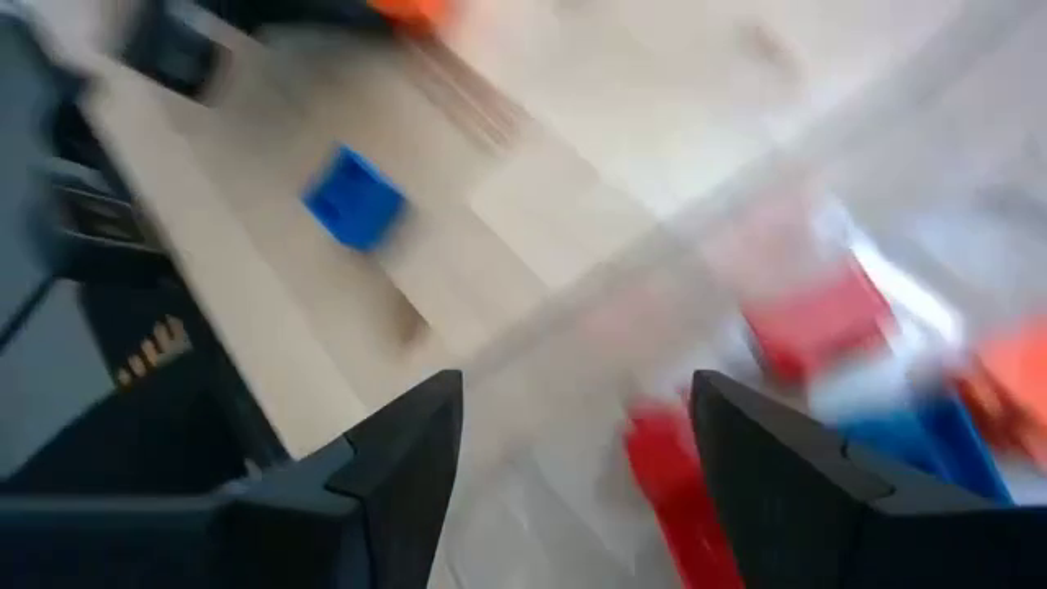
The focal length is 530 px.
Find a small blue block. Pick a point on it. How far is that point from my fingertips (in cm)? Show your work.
Where the fingertips would meet: at (578, 387), depth ≈ 10.9 cm
Small blue block: at (354, 202), depth ≈ 23.0 cm
Forward = object depth - fingertip depth = 23.0 - 10.9 = 12.1 cm
Right of the fingertips ≈ -8.5 cm
Down from the fingertips ≈ -6.0 cm
Straight-line distance = sqrt(forward^2 + right^2 + down^2) = sqrt(12.1^2 + (-8.5)^2 + (-6.0)^2) = 16.0 cm
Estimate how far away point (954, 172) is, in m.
0.163
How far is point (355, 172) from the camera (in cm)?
23.2
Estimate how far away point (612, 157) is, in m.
0.207
